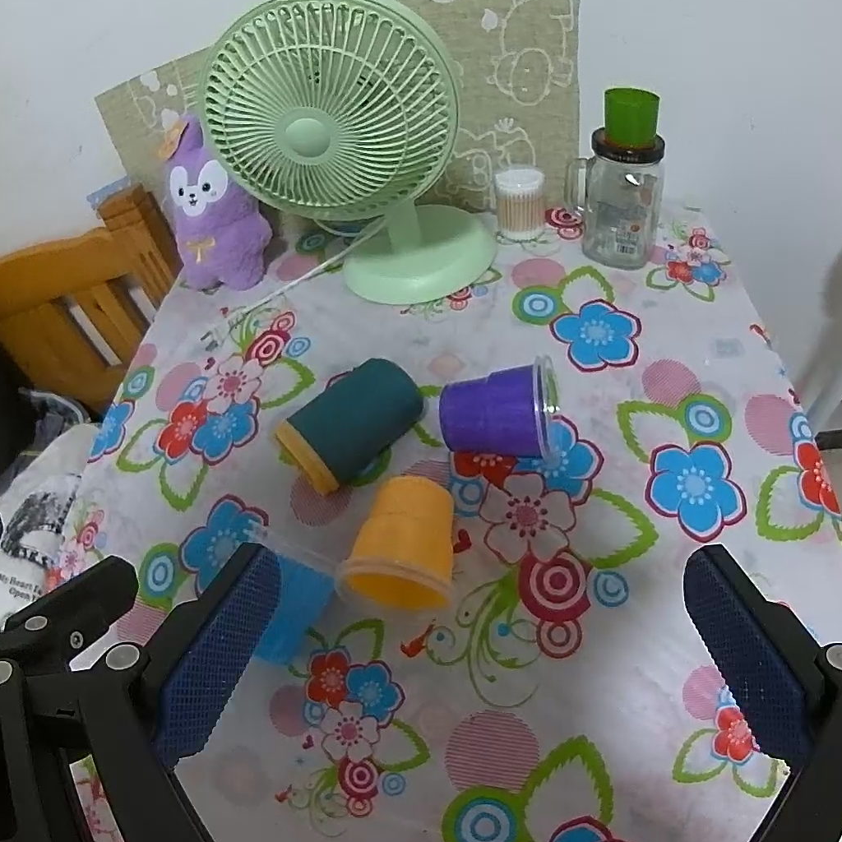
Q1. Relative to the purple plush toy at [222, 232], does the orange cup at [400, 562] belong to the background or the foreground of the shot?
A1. the foreground

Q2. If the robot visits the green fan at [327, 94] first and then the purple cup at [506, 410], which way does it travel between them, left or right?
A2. right

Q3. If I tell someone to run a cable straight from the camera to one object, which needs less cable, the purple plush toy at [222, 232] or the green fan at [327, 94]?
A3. the green fan

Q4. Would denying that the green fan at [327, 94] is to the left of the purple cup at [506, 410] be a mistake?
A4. yes

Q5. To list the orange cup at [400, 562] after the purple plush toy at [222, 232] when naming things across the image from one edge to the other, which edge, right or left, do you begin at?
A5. left

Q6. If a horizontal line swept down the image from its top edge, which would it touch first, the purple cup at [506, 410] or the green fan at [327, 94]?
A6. the green fan

